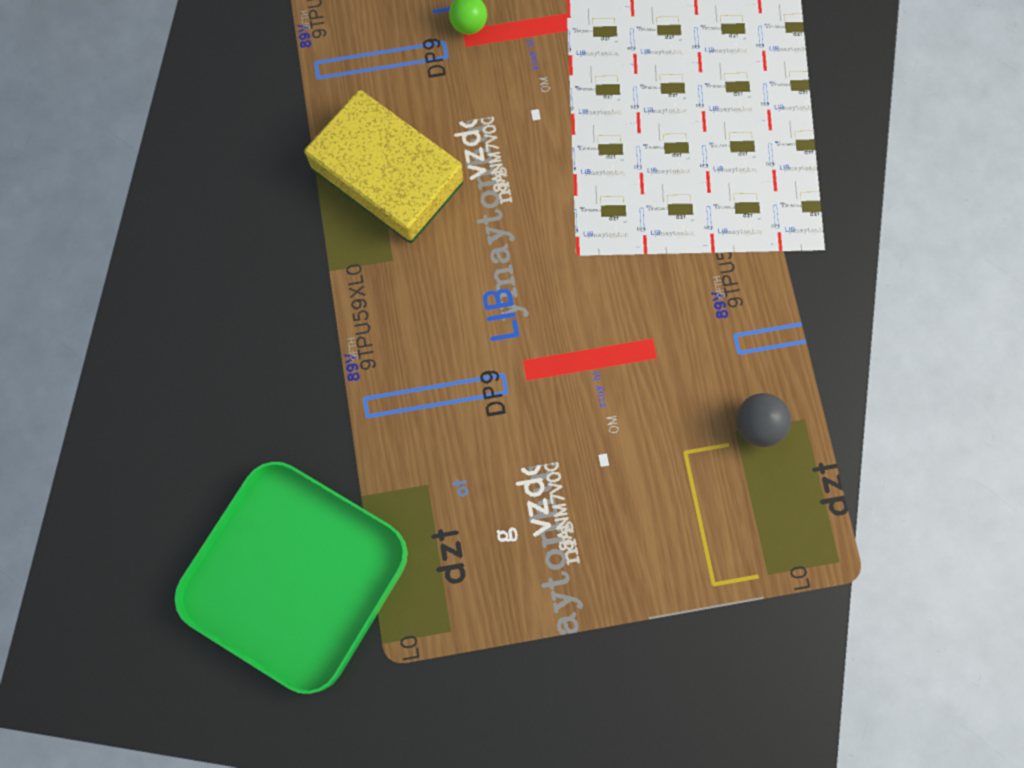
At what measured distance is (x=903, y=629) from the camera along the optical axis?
1.544m

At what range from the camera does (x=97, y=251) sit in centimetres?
168.7

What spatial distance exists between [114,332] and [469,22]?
1.317 feet

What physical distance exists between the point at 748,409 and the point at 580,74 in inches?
13.24

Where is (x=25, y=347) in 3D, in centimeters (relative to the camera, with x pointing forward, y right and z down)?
(165.1, -74.7, -5.6)

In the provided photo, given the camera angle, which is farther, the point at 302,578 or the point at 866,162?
the point at 866,162

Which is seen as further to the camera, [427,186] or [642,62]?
[642,62]

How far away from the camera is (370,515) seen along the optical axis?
84.0 cm

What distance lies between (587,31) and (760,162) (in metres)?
0.194

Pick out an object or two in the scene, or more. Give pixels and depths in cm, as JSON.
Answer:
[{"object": "sponge", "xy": [385, 166], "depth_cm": 88.9}]

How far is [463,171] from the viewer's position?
92.7cm

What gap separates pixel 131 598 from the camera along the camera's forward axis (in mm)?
844

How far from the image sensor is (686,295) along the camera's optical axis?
2.952 feet

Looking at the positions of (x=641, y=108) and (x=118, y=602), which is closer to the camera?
(x=118, y=602)

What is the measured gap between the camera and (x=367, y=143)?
2.934ft

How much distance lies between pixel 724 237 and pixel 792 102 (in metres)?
0.142

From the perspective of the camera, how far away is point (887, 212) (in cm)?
169.5

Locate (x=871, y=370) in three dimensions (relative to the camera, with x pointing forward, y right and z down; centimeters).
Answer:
(163.5, 54.7, -2.1)
